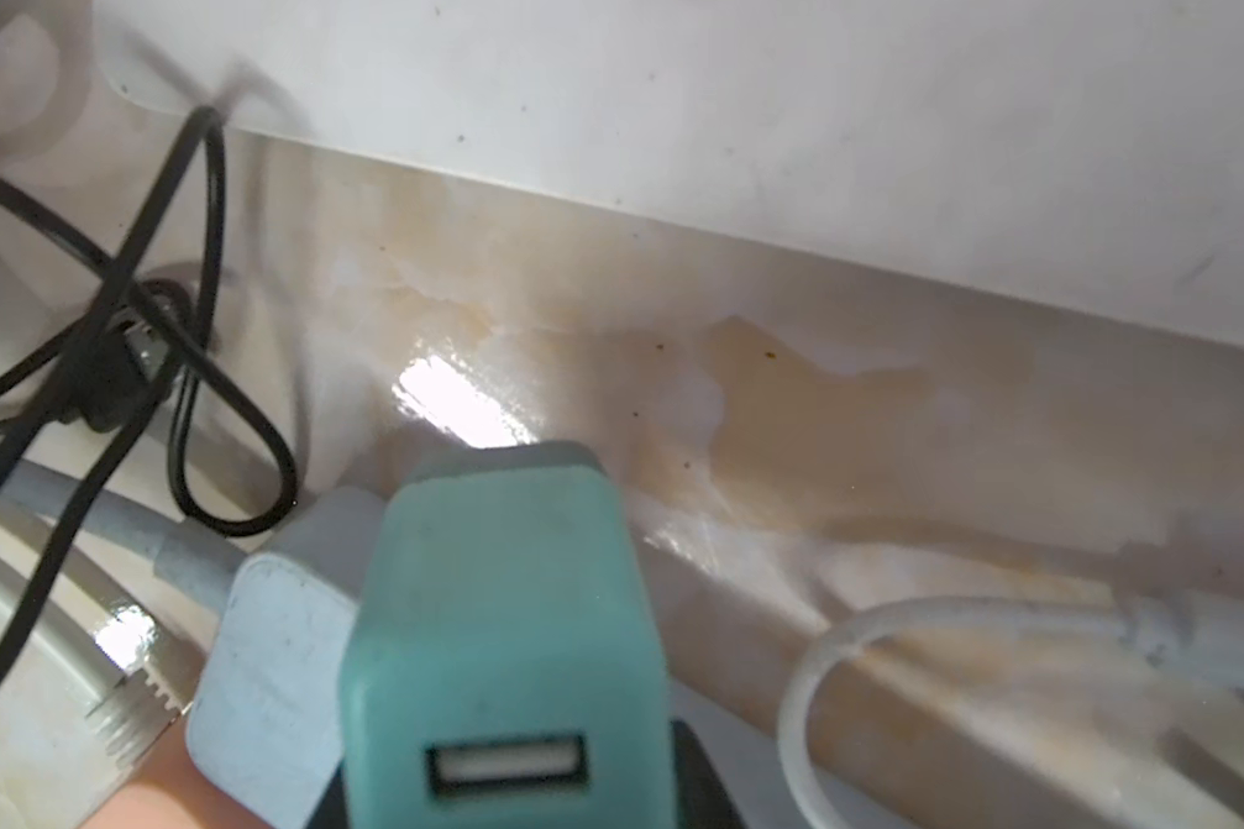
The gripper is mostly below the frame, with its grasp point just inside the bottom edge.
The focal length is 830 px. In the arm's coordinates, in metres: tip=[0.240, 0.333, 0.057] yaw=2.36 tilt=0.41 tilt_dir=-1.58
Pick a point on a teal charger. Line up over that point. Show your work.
Teal charger: at (510, 795)
Going straight down, the gripper lands at: (520, 787)
Offset right in the image: about 0.006 m
Offset up in the image: about 0.018 m
Image right, in the arm's axes = (cos(yaw), sin(yaw)) = (cos(2.36), sin(2.36)) = (-0.710, 0.704)
Image up, in the arm's axes = (-sin(yaw), cos(yaw)) = (-0.704, -0.710)
Move = offset right * image right + offset up * image up = 0.006 * (-0.710, 0.704) + 0.018 * (-0.704, -0.710) = (-0.017, -0.009) m
Goal = tip + move = (0.240, 0.333) + (-0.017, -0.009) = (0.223, 0.324) m
Length of the move = sqrt((-0.017)^2 + (-0.009)^2) = 0.019 m
Lined up before moving (within 0.02 m)? 0.019 < 0.02, so yes
